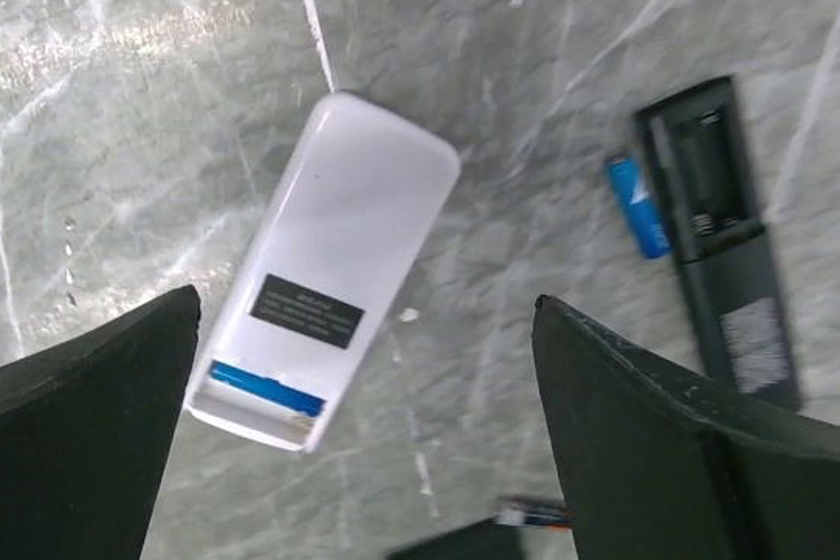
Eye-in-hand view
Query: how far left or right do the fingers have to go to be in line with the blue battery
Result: right by 9.9 cm
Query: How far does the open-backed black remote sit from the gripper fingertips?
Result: 15.6 cm
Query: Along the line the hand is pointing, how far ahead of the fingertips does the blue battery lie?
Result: 7.2 cm
